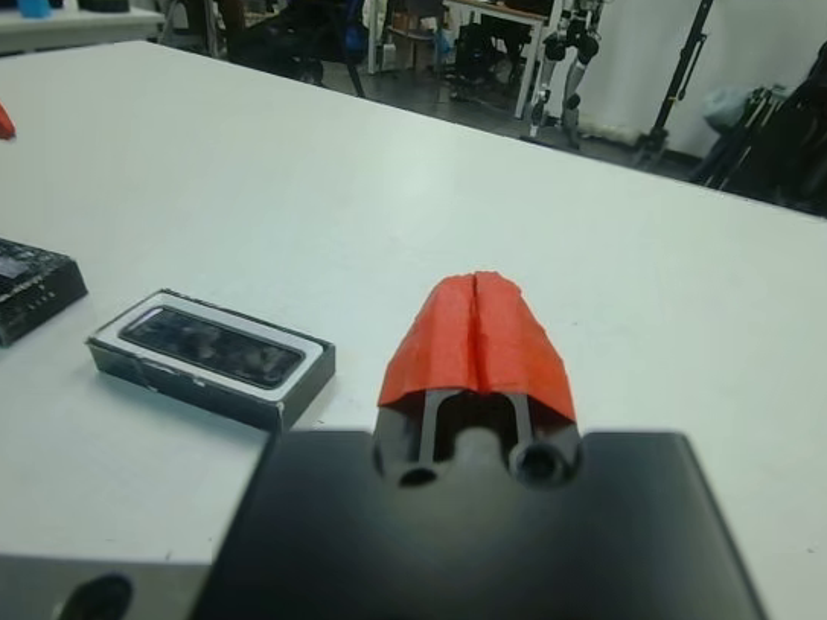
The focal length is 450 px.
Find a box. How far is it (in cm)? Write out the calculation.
Position in the image: (247, 369)
Opposite edges: (112, 320), (318, 394)
Apparent size = √((318 - 112)² + (394 - 320)²) = 219 px
Actual size ≈ 10.6 cm
Distance = focal length · actual size / apparent size = 450 · 10.6 / 219 = 21.8 cm
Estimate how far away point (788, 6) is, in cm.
248.0
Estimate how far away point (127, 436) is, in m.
0.199
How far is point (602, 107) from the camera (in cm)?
315.9
